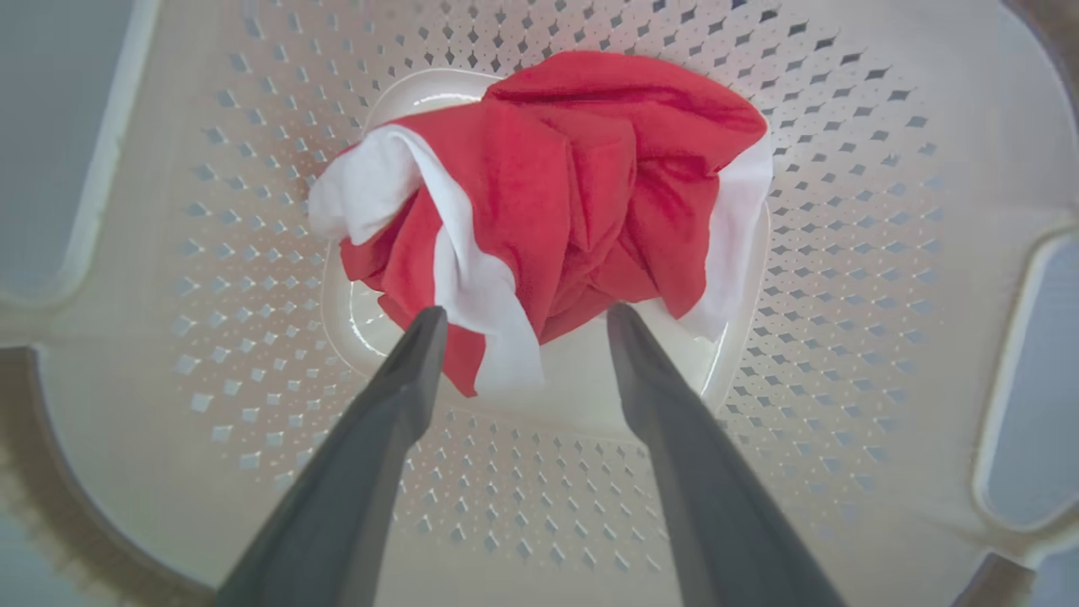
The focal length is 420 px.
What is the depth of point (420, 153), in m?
0.156
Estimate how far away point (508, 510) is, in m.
0.183
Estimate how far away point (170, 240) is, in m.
0.135
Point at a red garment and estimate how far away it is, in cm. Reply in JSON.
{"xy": [581, 169], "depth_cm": 17.7}
